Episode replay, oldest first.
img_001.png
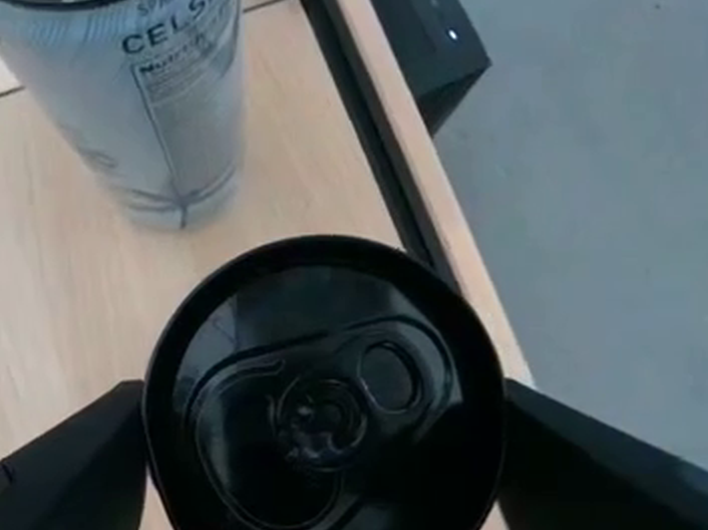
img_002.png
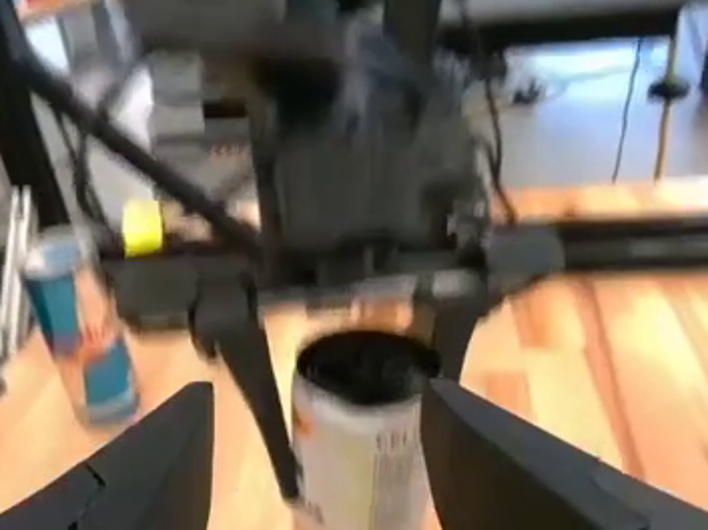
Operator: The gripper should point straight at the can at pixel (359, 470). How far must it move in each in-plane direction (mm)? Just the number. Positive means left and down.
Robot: (-24, +84)
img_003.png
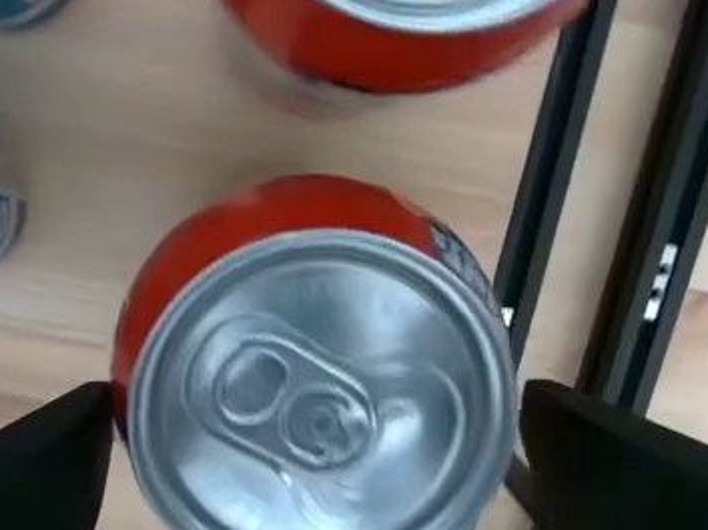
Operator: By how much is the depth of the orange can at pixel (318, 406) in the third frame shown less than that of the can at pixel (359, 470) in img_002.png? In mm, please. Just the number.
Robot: 131
